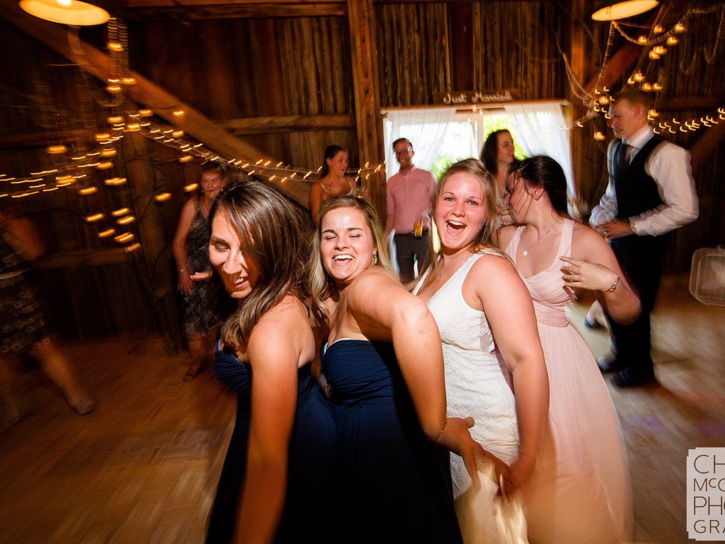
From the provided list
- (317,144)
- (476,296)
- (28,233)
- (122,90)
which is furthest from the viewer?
(317,144)

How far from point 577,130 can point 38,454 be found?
5.68 metres

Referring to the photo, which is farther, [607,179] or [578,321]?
[607,179]

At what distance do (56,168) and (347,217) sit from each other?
4.12 meters

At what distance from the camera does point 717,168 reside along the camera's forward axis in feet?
17.1

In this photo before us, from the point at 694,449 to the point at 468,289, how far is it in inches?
75.8

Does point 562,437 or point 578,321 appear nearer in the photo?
point 562,437

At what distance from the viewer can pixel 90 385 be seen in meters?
3.67

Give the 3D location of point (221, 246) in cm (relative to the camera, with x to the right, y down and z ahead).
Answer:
(-42, -8, 129)

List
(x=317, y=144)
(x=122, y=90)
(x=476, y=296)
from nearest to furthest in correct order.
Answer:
(x=476, y=296)
(x=122, y=90)
(x=317, y=144)

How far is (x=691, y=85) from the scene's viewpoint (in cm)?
501

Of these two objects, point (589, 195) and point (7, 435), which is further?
point (589, 195)

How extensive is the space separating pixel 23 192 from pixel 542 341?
4.93 meters

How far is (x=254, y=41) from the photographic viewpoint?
14.4ft

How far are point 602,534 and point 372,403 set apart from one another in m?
0.90

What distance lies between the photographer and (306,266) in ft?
4.67

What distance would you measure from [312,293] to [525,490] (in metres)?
0.90

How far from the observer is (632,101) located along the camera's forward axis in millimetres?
2531

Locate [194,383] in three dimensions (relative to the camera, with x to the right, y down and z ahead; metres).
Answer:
(-1.38, 0.92, 3.55)

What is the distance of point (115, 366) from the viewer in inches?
158

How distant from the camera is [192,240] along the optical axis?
10.9 feet

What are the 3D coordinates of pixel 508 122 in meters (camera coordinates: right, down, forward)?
(1.68, -1.72, 4.86)

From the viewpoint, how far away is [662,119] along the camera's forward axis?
5024mm
